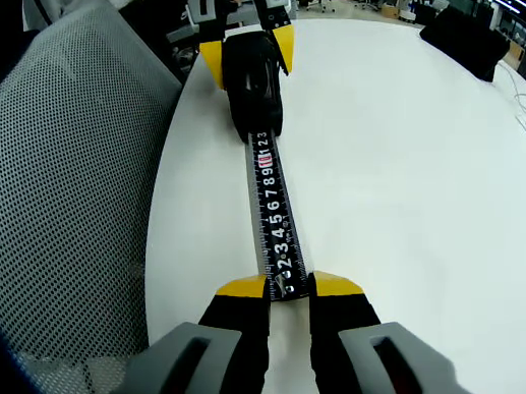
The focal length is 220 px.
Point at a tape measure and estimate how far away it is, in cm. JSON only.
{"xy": [283, 265], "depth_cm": 12.1}
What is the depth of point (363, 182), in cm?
16.2
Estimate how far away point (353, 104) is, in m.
0.22
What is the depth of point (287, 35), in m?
0.17
